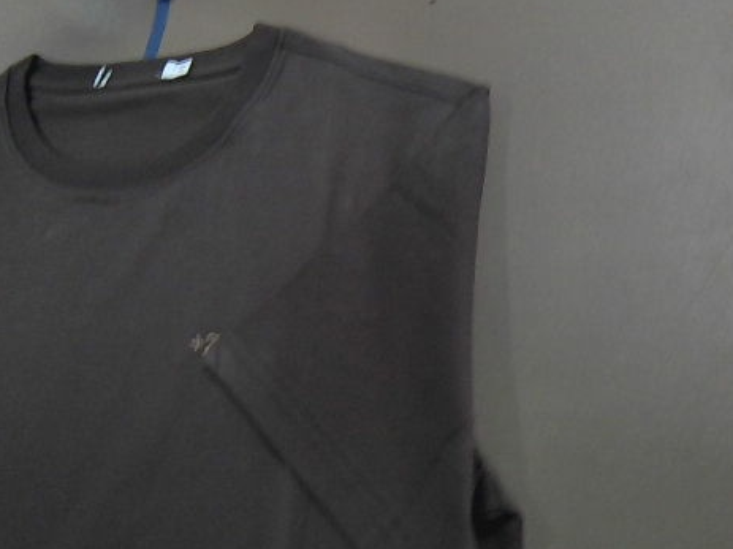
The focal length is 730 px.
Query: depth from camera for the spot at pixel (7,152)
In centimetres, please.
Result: 48.9 cm
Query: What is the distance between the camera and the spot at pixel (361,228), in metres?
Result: 0.389 m
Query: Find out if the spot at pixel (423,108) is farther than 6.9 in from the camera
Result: Yes
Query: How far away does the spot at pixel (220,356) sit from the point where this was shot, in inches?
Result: 15.1 in
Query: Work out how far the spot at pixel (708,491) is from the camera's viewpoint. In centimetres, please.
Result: 29.1 cm
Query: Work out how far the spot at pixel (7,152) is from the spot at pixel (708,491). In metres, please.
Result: 0.454 m
